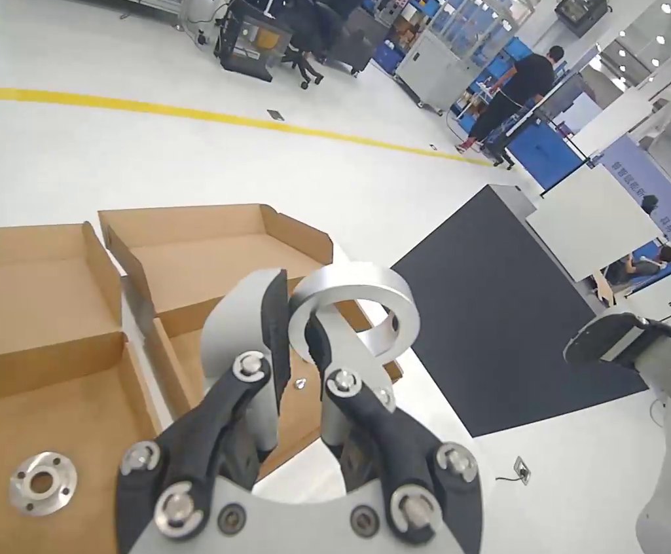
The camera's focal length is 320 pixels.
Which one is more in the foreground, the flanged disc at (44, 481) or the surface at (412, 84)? The flanged disc at (44, 481).
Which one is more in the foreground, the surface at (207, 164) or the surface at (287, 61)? The surface at (207, 164).
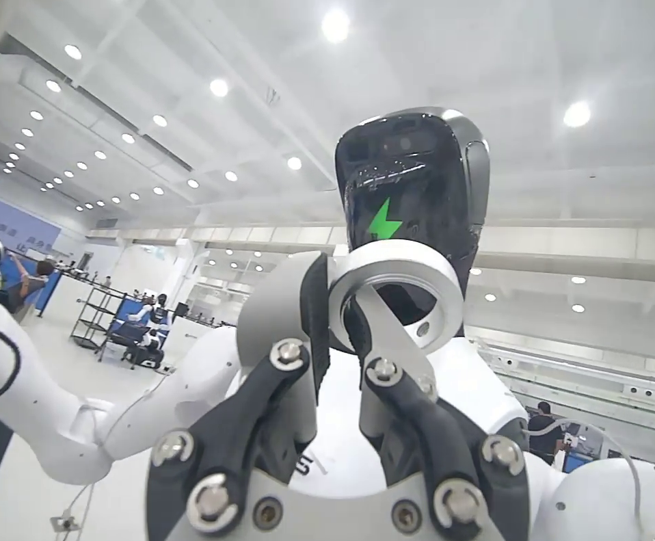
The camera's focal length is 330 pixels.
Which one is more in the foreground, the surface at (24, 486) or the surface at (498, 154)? The surface at (24, 486).
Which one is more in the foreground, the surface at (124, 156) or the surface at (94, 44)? The surface at (94, 44).
